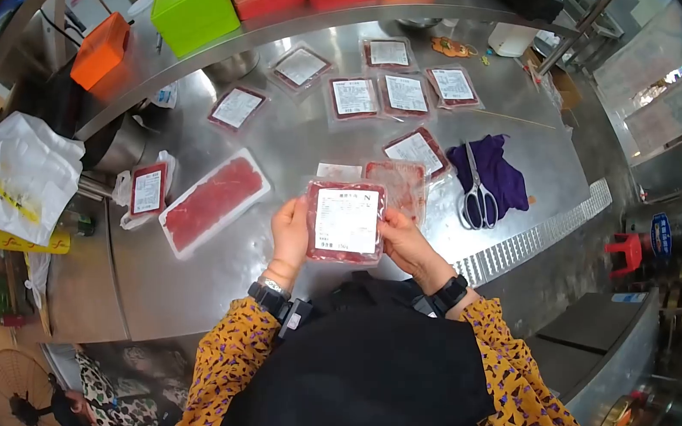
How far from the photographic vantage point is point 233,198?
0.54 meters

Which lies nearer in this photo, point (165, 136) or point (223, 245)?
point (223, 245)

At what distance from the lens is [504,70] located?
26.35 inches

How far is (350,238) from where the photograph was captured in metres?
0.42

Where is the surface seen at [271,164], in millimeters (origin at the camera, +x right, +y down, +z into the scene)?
(-159, -114, 586)

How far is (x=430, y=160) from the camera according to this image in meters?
0.58

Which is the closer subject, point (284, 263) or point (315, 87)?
point (284, 263)

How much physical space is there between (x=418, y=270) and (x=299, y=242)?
0.630 ft

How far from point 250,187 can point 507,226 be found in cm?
62.3

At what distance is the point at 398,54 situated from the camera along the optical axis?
2.077ft

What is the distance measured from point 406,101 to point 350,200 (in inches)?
13.62

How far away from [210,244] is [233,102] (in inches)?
14.52

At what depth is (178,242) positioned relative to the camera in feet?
1.73

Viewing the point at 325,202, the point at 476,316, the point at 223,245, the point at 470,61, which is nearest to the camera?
the point at 476,316

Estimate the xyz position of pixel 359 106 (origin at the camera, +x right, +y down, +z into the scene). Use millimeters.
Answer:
(43, -257, 599)

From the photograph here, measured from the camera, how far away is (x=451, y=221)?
0.57 m

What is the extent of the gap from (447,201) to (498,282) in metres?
1.14

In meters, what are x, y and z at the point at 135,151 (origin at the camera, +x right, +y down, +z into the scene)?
(-0.604, -0.190, 0.585)

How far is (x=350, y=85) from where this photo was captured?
0.61 metres

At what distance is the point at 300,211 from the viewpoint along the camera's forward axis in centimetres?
42.9

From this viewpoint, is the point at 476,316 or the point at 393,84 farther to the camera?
the point at 393,84

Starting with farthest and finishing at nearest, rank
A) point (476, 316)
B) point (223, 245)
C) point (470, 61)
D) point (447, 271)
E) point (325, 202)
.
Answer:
1. point (470, 61)
2. point (223, 245)
3. point (325, 202)
4. point (447, 271)
5. point (476, 316)

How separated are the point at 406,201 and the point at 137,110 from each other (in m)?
0.81
